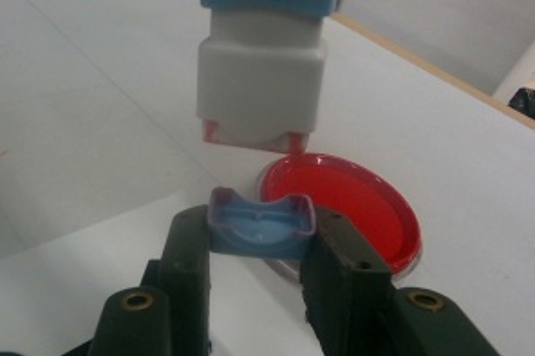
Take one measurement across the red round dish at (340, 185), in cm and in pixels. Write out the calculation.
True size ~ 7.3 cm
Edges: (277, 163), (420, 243)
Size in the image = sqrt((420 - 277)**2 + (243 - 163)**2) = 164 px
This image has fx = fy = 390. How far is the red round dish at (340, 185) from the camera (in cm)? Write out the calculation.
Depth = focal length * true size / size in the image = 390 * 7.3 / 164 = 17.4 cm
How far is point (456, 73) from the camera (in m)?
1.444
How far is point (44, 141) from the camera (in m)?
0.187
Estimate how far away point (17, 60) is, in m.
0.231
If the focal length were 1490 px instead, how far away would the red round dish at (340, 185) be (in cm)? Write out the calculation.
Depth = focal length * true size / size in the image = 1490 * 7.3 / 164 = 66.3 cm
